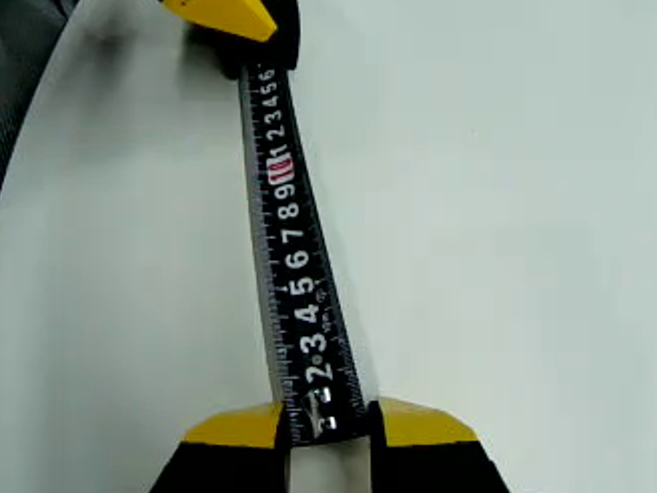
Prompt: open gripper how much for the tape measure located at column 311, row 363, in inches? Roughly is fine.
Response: 1 in

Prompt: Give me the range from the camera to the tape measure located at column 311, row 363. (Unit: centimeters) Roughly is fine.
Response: 12 cm

